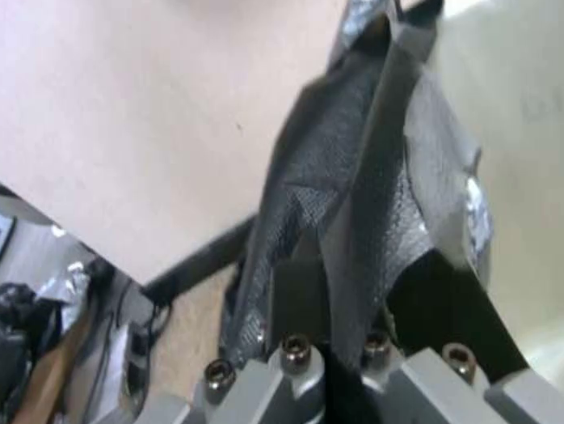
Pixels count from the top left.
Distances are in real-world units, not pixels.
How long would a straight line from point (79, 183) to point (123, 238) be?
About 113 millimeters.
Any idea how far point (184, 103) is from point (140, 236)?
It's about 256 millimeters.
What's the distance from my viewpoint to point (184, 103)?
Looks like 512 millimeters.
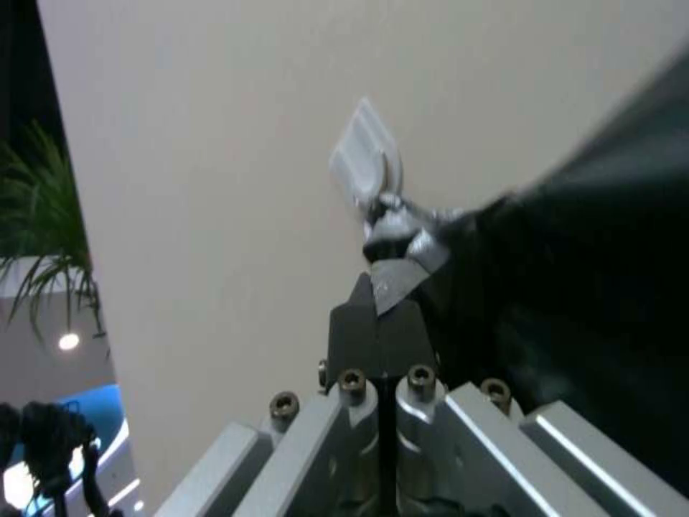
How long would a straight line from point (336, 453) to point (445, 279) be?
About 77 millimeters.
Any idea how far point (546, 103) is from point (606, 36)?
It's about 25 millimeters.
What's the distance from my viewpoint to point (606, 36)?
Looks like 132 millimeters.
